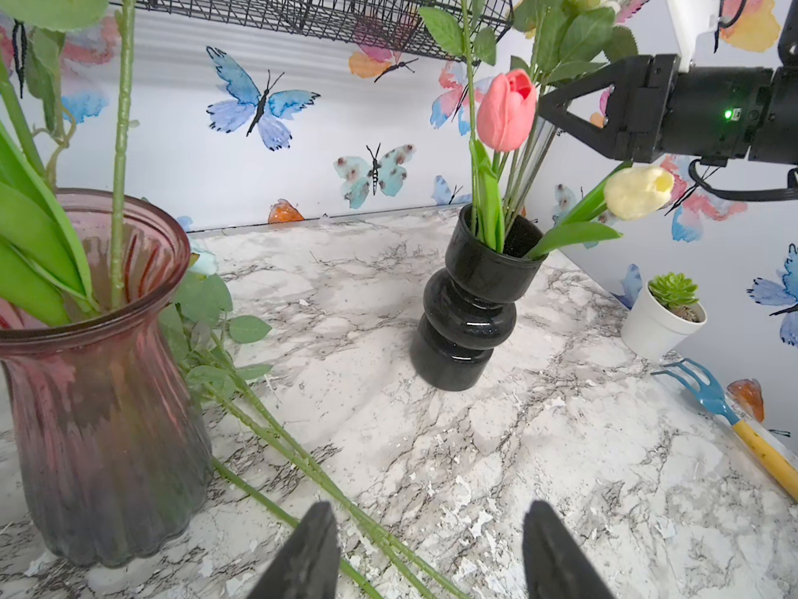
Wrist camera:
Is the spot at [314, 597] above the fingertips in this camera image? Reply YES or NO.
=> NO.
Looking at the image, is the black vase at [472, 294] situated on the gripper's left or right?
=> Right!
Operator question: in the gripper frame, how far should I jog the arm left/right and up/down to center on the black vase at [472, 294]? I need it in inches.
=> Move the gripper 1.9 in right and 3.8 in down.
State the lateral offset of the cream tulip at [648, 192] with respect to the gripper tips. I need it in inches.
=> Best guess: 5.8 in right.
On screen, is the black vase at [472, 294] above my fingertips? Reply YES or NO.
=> YES.
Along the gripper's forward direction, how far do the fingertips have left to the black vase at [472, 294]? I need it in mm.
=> The black vase at [472, 294]: 288 mm.
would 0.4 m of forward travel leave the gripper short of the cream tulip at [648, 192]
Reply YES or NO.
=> NO
